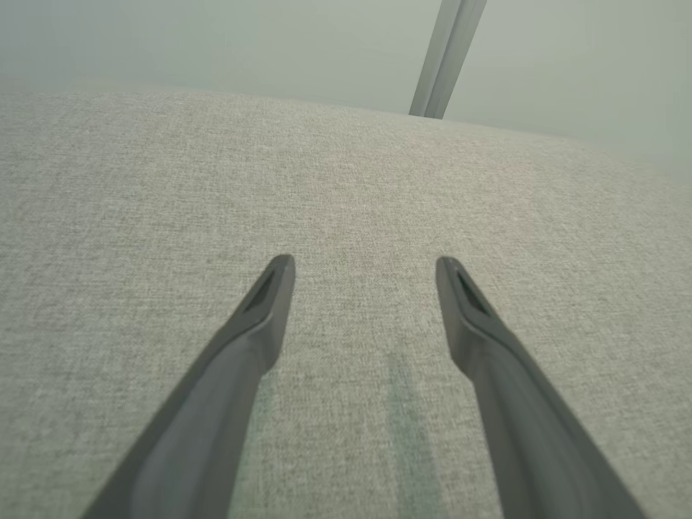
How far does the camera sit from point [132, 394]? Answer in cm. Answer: 10.6 centimeters
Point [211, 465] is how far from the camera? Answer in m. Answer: 0.061 meters
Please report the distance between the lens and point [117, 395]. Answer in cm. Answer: 10.5 centimeters
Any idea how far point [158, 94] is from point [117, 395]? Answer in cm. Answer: 23.5 centimeters
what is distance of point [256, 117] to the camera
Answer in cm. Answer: 25.4 centimeters
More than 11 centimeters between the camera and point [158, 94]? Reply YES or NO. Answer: YES
